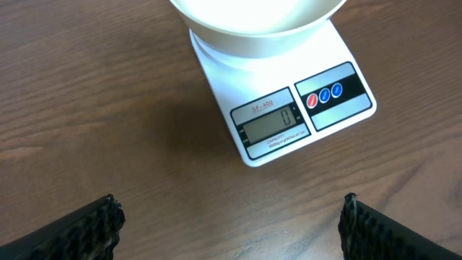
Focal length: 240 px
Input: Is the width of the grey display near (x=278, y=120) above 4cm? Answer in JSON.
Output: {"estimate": false}
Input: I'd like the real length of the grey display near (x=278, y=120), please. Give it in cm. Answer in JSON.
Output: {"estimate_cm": 5.1}
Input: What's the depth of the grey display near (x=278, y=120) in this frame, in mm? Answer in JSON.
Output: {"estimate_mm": 238}
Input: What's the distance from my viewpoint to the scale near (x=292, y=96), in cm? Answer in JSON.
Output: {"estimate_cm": 24.1}
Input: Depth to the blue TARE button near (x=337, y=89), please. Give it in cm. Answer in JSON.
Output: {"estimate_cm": 24.3}
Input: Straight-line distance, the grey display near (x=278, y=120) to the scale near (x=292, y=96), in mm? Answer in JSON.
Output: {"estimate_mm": 29}
